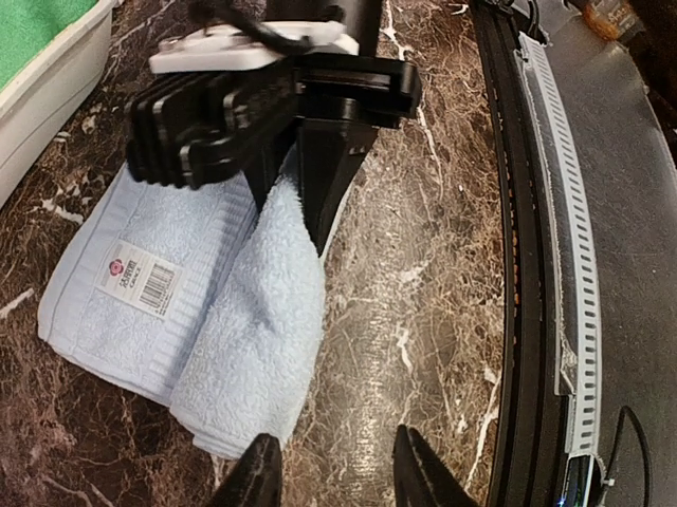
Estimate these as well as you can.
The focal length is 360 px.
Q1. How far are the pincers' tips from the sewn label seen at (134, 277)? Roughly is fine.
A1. Approx. 14 cm

